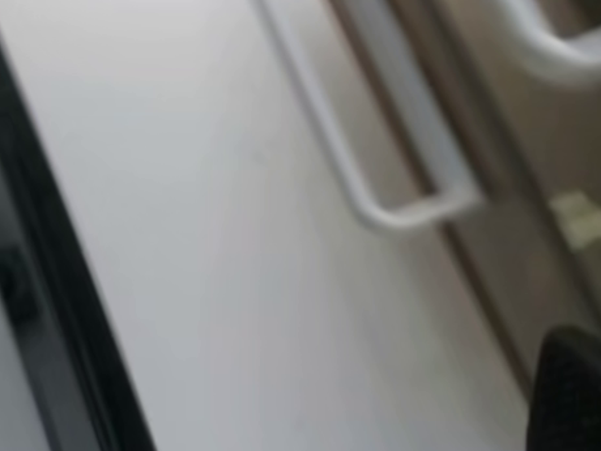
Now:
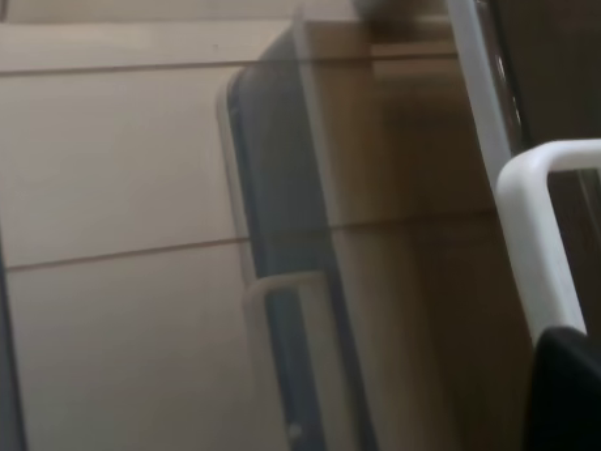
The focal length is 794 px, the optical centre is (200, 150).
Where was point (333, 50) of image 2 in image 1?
out of view
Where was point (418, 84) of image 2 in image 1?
out of view
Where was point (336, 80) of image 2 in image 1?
out of view
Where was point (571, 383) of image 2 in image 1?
on the gripper
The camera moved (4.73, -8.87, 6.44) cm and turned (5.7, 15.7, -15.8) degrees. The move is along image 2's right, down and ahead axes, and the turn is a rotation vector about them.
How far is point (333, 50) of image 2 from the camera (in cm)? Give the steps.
Same point in image 1: out of view, so can't triangulate
Depth by eye ~ 32.7 cm
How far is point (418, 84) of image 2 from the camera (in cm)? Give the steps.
Same point in image 1: out of view, so can't triangulate
Depth by eye ~ 33.6 cm
